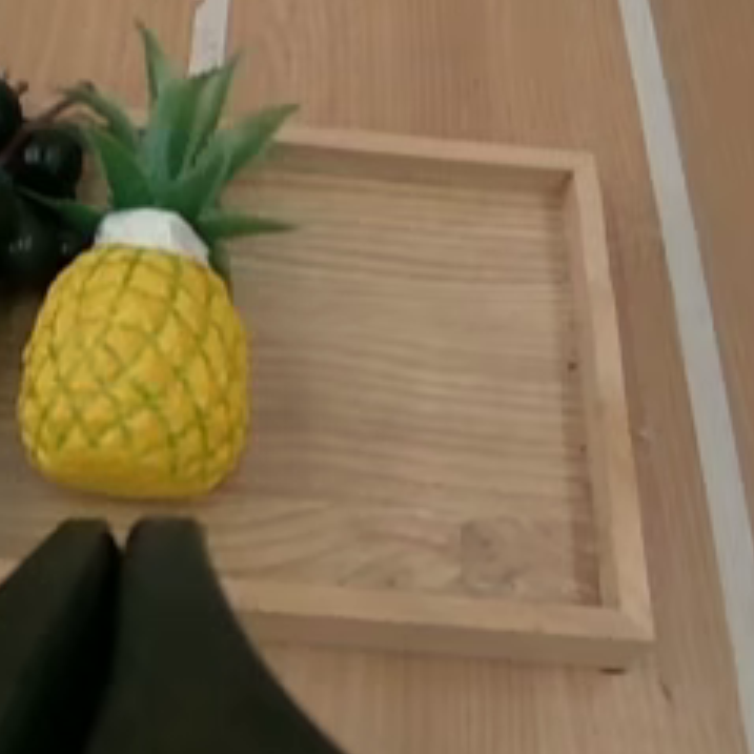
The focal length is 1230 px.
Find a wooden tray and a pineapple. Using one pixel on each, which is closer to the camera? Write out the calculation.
Wooden tray: at (430, 496), depth ≈ 34.5 cm
Pineapple: at (137, 411), depth ≈ 29.5 cm
Depths: 29.5 < 34.5
Closer to the camera: pineapple
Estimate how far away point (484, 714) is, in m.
0.321
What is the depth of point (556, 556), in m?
0.338
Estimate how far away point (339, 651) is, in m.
0.327
